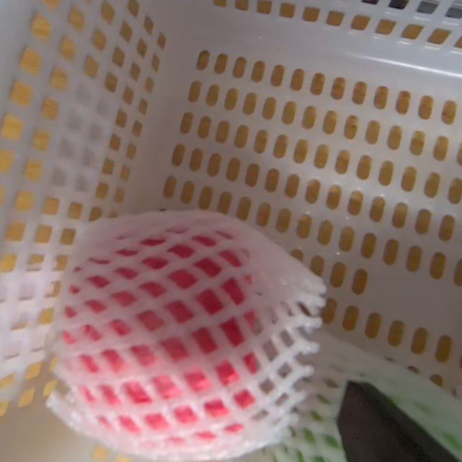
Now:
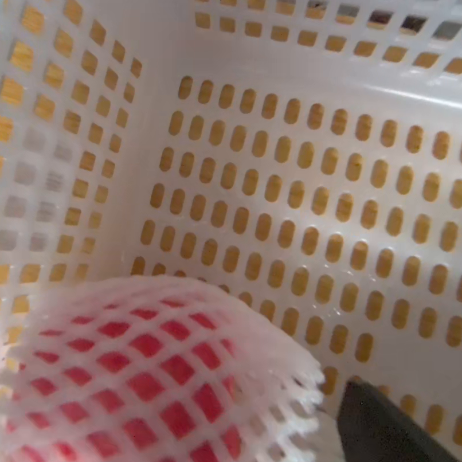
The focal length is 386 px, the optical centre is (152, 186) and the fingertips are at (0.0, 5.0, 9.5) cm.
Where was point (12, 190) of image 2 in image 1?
[65, 134]
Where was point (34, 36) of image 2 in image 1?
[86, 4]
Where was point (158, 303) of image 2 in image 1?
[189, 228]
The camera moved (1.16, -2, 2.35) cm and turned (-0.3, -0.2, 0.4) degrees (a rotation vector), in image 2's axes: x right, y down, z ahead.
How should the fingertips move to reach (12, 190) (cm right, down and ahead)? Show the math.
Match in image 1: (65, 134)
Lens distortion: small
With the camera's turn undone = (65, 134) rotated by (0.3, 0.2, -0.4) degrees = (66, 133)
Disparity in y = 133 - 190 = -57 px
Pixels from centre = 133 - 186 = -53 px
Depth = (focal length * move down - pixels from centre * move ahead) / disparity = (386 * (-2) - (-53) * 2.35) / (-57) = (-772 - (-124.55)) / (-57) = -647.45 / (-57) = 11.4 cm
Right of the camera = (x - centre x) * depth / focal length = (12 - 152) * 11.4 / 386 = -4.1 cm
Down from the camera = (y - centre y) * depth / focal length = (190 - 186) * 11.4 / 386 = 0.1 cm
From the fingertips = (right, down, depth) - fingertips = (-4.1, 0.1, 11.4) - (0.0, 5.0, 9.5) = (-4.1, -4.9, 1.9) cm
If I closed now, would that point be between the fingertips? no
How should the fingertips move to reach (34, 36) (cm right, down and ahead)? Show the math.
Match in image 1: (86, 4)
Lens distortion: small
With the camera's turn undone = (86, 4) rotated by (0.3, 0.2, -0.4) degrees = (86, 2)
Disparity in x = 86 - 34 = 52 px
Pixels from centre = 86 - 152 = -66 px
Depth = (focal length * move right - pixels from centre * move ahead) / disparity = (386 * 1.16 - (-66) * 2.35) / 52 = (447.76 - (-155.1)) / 52 = 602.86 / 52 = 11.6 cm
Right of the camera ~ -3.6 cm
Down from the camera ~ -4.2 cm
From the fingertips = (right, down, depth) - fingertips = (-3.6, -4.2, 11.6) - (0.0, 5.0, 9.5) = (-3.6, -9.2, 2.1) cm
If I closed now, would that point be between the fingertips? no
